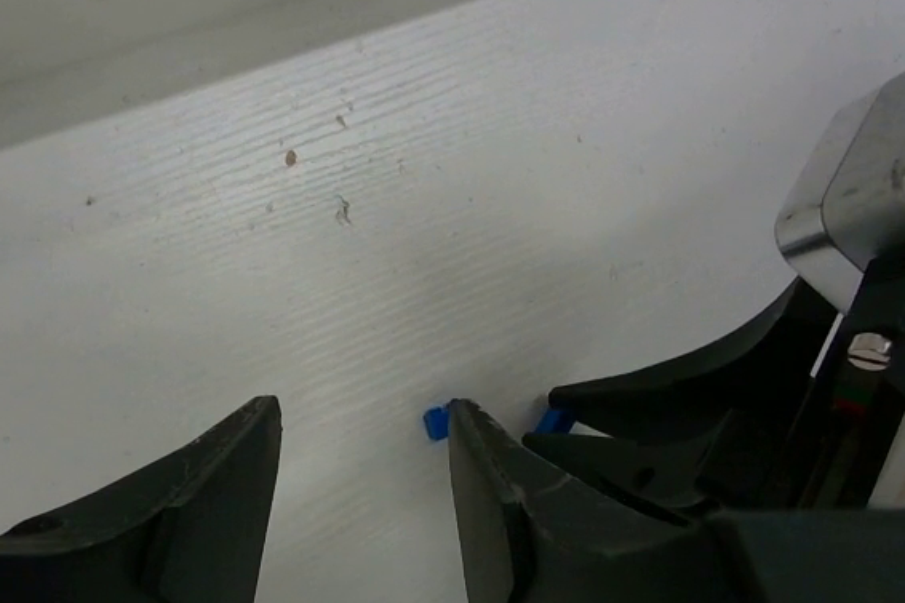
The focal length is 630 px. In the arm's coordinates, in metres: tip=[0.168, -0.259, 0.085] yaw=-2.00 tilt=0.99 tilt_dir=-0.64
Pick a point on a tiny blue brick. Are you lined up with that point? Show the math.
Tiny blue brick: pixel (437, 418)
Going straight down, the gripper lands at: (315, 403)
Offset right in the picture: about 0.046 m
Offset up in the picture: about -0.007 m
Picture right, in the arm's axes = (cos(yaw), sin(yaw)) = (cos(-2.00), sin(-2.00)) = (-0.416, -0.909)
Picture up, in the arm's axes = (-sin(yaw), cos(yaw)) = (0.909, -0.416)
Move = offset right * picture right + offset up * picture up = 0.046 * (-0.416, -0.909) + (-0.007) * (0.909, -0.416) = (-0.025, -0.039) m
Goal = tip + move = (0.168, -0.259) + (-0.025, -0.039) = (0.143, -0.298) m
Distance to move = sqrt((-0.025)^2 + (-0.039)^2) = 0.046 m
Lined up (within 0.02 m)? 0.046 >= 0.02, so no
